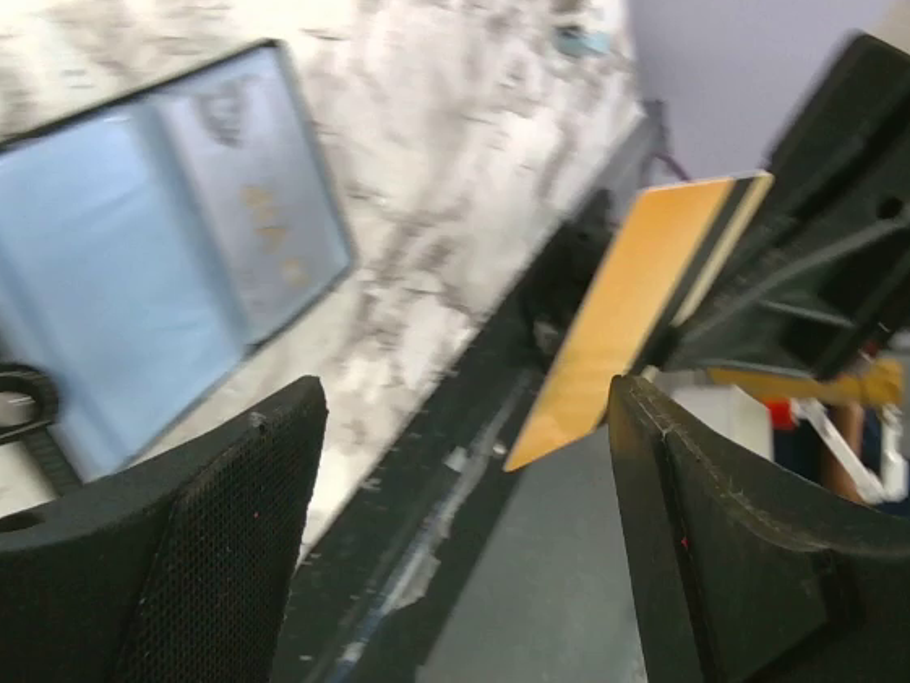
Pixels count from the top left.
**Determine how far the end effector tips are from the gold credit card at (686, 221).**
0.062 m.

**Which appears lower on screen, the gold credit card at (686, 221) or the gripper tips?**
The gripper tips.

